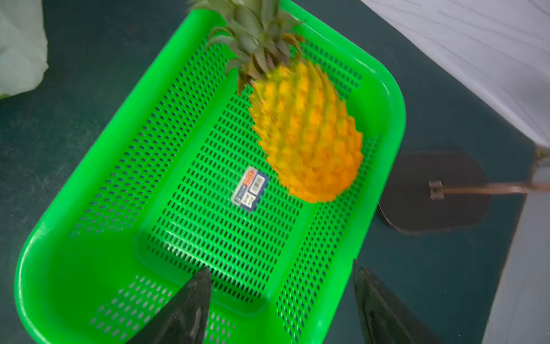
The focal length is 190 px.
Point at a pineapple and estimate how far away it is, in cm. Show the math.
Position in the image: (306, 134)
Edge pixels: (251, 106), (321, 70)
Size in the image = sqrt((321 - 251)**2 + (106 - 70)**2) = 79 px
True size ~ 8.4 cm
Distance = focal length * true size / size in the image = 190 * 8.4 / 79 = 20.2 cm
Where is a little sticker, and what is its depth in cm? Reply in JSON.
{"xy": [250, 189], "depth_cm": 28.8}
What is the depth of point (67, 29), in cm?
27.9
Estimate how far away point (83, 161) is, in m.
0.177
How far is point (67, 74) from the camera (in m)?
0.271
